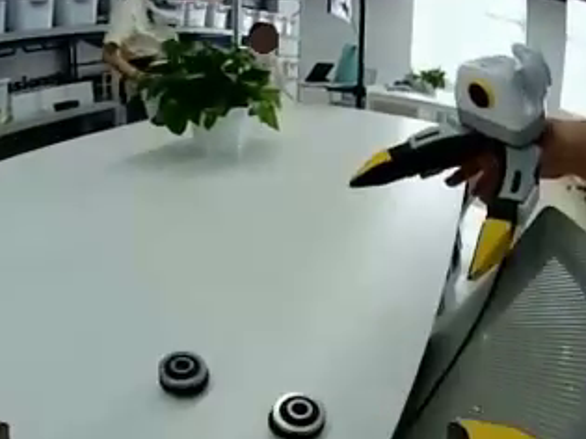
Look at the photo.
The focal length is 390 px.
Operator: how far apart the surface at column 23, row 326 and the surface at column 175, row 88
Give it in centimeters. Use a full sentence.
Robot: The segment joining the surface at column 23, row 326 and the surface at column 175, row 88 has a length of 69.0 centimeters.
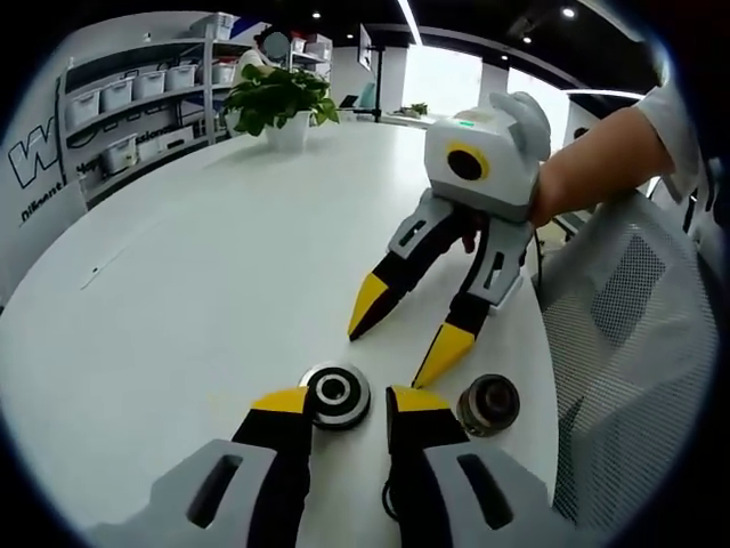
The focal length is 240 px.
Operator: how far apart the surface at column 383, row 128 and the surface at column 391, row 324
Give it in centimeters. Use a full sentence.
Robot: The segment joining the surface at column 383, row 128 and the surface at column 391, row 324 has a length of 145.5 centimeters.
